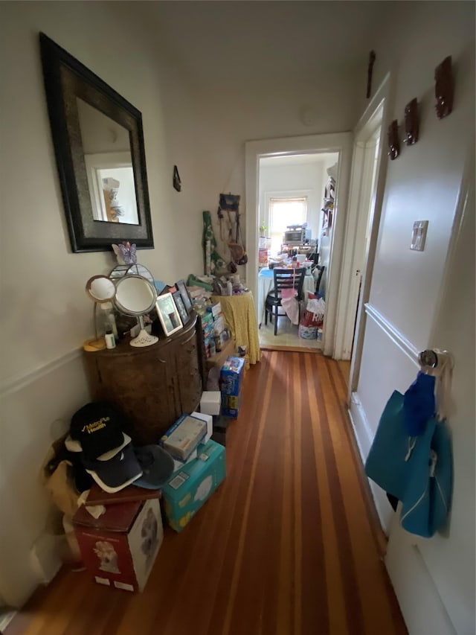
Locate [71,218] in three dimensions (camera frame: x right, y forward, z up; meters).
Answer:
(-0.74, 1.10, 0.44)

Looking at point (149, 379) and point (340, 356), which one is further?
point (340, 356)

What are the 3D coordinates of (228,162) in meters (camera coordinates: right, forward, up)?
(-0.09, 2.46, 1.54)

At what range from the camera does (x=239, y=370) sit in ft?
6.29

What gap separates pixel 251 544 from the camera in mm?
1117

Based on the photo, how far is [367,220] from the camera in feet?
7.74

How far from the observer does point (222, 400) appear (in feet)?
6.27

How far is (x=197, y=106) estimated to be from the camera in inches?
91.4

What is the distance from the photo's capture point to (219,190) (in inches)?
100.0

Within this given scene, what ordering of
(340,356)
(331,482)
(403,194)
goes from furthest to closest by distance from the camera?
(340,356), (331,482), (403,194)

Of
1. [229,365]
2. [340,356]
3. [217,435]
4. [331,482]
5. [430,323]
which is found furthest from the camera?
[340,356]

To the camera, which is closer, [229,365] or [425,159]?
[425,159]

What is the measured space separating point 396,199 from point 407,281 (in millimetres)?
462

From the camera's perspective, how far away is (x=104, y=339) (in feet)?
4.03

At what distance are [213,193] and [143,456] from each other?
2387 mm

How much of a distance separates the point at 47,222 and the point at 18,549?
126 centimetres

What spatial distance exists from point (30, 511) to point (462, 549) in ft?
4.69

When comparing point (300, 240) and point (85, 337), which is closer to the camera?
point (85, 337)

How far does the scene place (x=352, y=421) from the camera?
1818 mm

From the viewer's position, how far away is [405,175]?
1153 mm

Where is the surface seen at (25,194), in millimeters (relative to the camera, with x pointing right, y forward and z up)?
(-791, 923, 457)

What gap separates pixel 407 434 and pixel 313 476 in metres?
0.82

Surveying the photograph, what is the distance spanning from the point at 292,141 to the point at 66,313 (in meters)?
2.36
